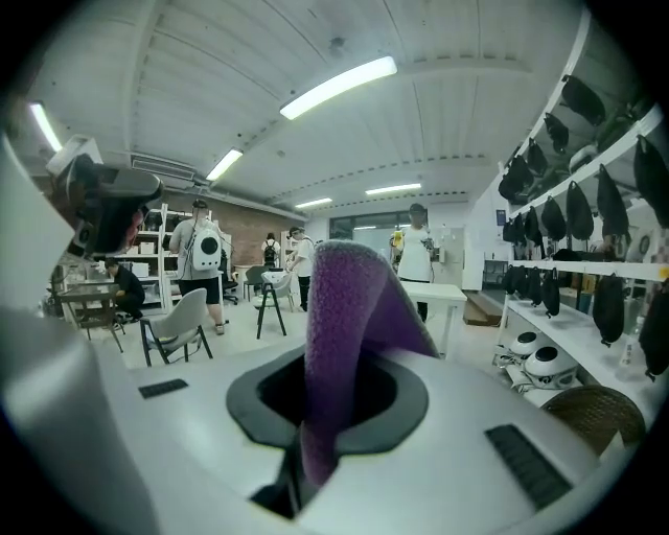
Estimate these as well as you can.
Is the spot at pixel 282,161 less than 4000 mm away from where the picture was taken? yes
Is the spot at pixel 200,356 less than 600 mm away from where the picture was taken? no
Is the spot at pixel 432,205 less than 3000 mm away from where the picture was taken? no
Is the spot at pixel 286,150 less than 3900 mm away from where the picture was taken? yes
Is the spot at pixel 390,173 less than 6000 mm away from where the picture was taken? yes
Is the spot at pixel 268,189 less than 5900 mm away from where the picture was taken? yes
